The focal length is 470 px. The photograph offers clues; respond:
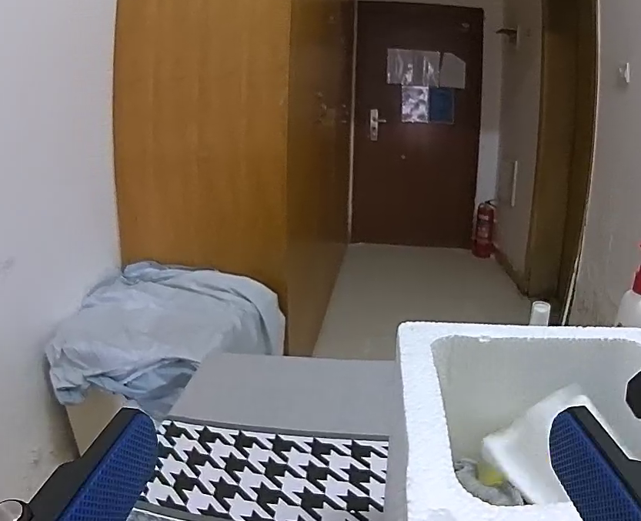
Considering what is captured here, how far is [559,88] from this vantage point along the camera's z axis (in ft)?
7.930

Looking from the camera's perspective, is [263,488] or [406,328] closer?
[406,328]

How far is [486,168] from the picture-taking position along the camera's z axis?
3.706 m

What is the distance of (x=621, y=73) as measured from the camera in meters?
1.543

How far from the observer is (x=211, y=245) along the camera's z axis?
4.867 feet

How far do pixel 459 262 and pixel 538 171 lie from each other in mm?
1095

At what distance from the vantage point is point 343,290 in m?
2.924

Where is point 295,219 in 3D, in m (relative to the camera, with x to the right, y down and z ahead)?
(-0.083, -0.136, 1.585)

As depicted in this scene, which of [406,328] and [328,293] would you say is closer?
[406,328]

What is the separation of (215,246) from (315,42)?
92.2 cm

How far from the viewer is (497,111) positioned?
11.714 feet

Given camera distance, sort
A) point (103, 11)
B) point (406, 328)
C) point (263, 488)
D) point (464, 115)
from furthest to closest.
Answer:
point (464, 115) → point (103, 11) → point (263, 488) → point (406, 328)

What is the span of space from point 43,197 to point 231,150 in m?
0.572

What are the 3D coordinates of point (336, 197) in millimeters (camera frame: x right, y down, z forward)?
(98, -387, 2895)

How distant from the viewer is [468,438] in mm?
282

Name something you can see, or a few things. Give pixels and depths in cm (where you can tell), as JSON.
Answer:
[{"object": "white towel", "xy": [534, 433]}, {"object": "wooden wardrobe", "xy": [226, 45], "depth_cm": 129.7}, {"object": "blue-grey sheet", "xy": [149, 329], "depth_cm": 118.1}]

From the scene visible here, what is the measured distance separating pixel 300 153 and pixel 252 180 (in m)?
0.266

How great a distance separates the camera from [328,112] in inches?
89.80
